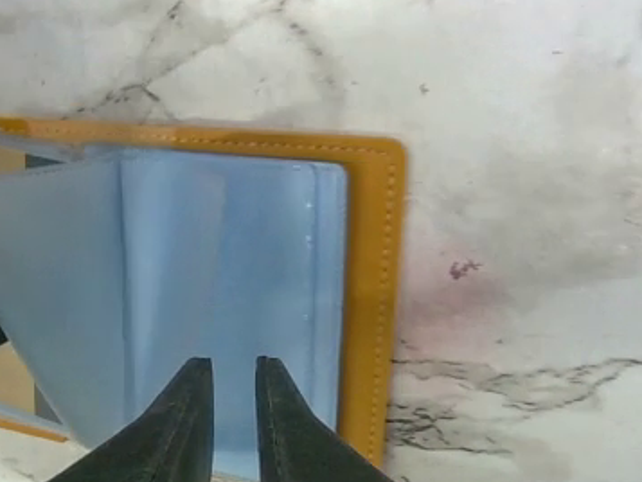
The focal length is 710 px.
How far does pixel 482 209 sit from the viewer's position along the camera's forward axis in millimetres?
171

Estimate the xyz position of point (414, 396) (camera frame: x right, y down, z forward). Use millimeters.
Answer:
(25, 42, 190)

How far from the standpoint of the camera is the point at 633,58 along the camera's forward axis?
155mm

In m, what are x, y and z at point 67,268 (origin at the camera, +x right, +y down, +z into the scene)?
(-0.069, 0.008, 0.187)

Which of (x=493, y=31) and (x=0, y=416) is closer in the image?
(x=493, y=31)

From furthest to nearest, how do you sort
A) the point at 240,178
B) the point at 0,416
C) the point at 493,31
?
the point at 0,416
the point at 240,178
the point at 493,31

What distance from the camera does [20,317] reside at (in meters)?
0.183

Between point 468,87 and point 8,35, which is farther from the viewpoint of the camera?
point 8,35

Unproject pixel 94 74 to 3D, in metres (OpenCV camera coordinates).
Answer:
(-0.059, -0.044, 0.183)

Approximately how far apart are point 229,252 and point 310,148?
35 millimetres

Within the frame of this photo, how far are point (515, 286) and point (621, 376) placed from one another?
0.034 metres

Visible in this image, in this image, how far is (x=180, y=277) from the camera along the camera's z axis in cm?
19.0

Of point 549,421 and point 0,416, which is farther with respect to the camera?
point 0,416

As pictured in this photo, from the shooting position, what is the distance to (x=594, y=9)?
154mm

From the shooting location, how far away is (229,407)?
7.87 inches

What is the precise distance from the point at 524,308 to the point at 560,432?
0.117 feet

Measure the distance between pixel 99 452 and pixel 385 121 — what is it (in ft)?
0.349

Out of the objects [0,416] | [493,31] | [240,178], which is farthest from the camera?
[0,416]

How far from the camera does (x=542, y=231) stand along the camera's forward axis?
0.556ft

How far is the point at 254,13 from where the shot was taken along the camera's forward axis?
0.169 m

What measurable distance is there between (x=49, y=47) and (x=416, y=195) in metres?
0.103

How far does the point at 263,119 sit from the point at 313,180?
20 mm

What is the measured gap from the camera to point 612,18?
0.153 metres
